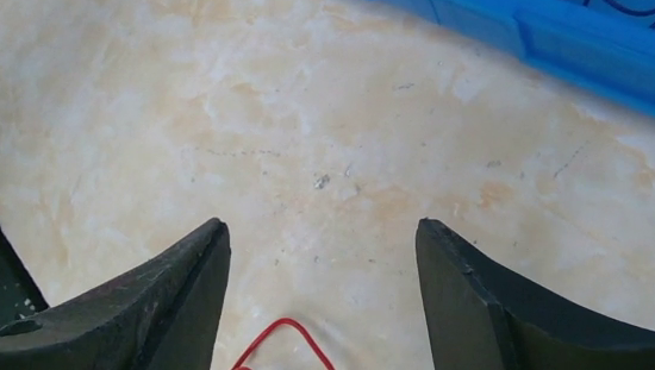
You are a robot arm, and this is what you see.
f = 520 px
Depth reading at the surface at 268,152? No need to be exact.
about 286mm
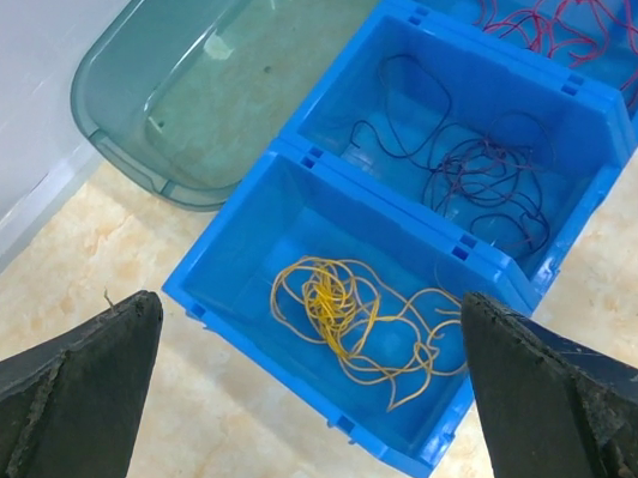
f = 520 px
Depth reading at the surface at 208,375? No need to be exact.
about 485mm
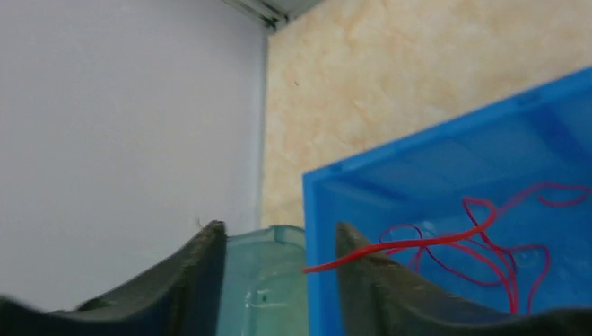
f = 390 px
Depth reading at the surface at 376,323? No need to be exact.
about 83mm
